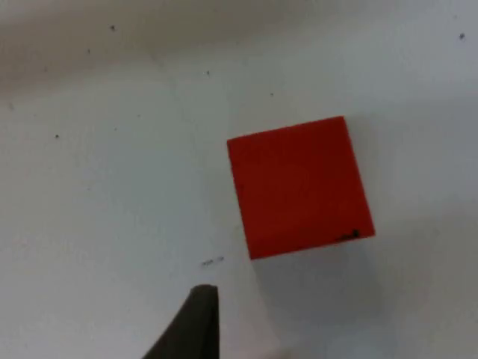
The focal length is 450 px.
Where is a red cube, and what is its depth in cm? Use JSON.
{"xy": [299, 188], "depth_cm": 17.5}
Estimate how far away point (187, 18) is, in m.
0.242
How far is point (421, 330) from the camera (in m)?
0.218
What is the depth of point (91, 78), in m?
0.236
